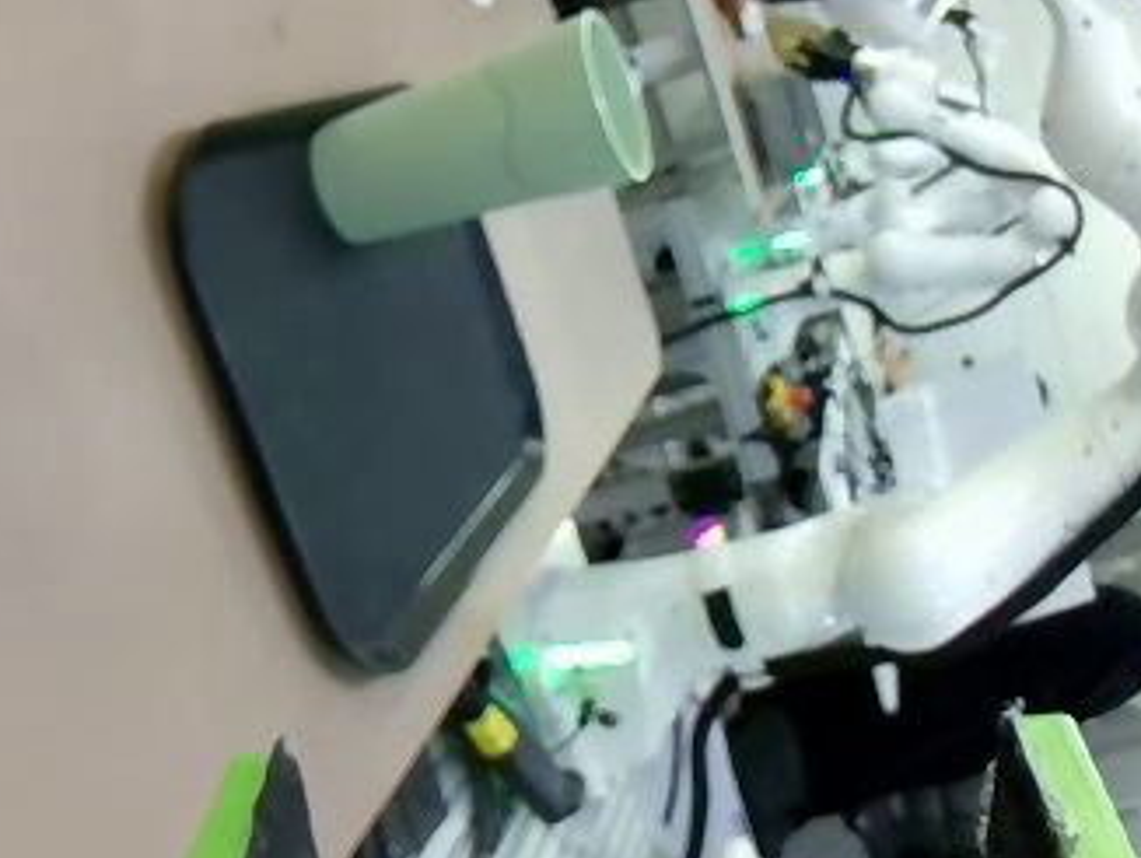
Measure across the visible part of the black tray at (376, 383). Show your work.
Physical size ≈ 26.5 cm
Edge pixels: (273, 112), (460, 592)
Size in the image = √((460 − 273)² + (592 − 112)²) = 515 px
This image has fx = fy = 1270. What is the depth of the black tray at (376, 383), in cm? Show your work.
Distance from the camera = focal length × physical size / size in the image = 1270 × 26.5 / 515 = 65.3 cm
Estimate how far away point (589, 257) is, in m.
1.083
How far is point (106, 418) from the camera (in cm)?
44.5
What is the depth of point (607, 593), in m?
1.106
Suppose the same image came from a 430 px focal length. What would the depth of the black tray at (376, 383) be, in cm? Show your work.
Distance from the camera = focal length × physical size / size in the image = 430 × 26.5 / 515 = 22.1 cm
